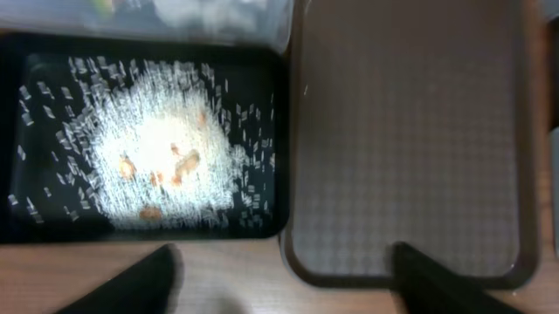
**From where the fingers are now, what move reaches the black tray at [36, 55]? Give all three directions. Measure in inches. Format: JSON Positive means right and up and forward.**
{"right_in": -9.5, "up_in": 1.6, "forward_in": 8.7}

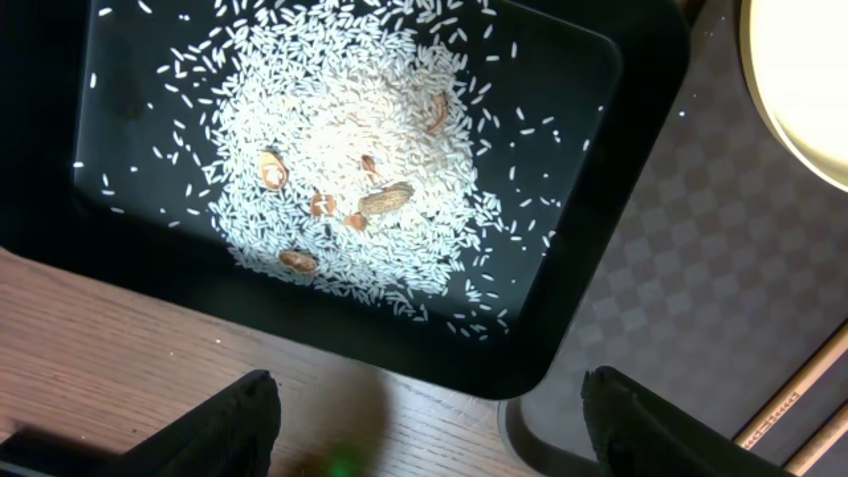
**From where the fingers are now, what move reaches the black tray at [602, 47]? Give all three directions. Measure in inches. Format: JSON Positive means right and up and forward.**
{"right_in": 3.2, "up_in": 2.6, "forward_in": 5.8}

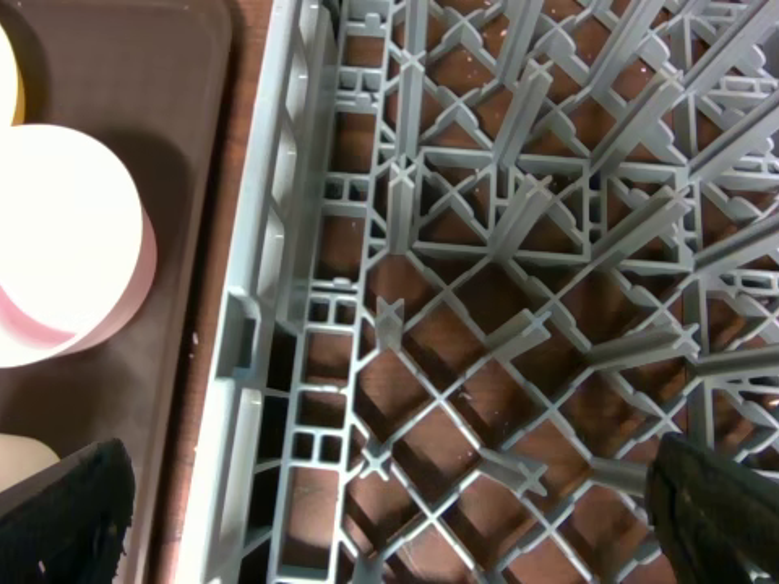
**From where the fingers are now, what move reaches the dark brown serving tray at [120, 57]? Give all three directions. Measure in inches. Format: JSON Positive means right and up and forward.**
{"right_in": -6.4, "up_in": 2.7, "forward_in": 11.0}

